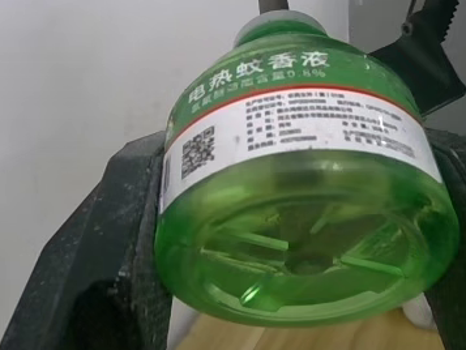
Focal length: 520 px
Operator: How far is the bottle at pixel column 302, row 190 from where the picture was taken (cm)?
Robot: 6.0
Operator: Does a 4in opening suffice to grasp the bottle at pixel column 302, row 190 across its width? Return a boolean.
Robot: true
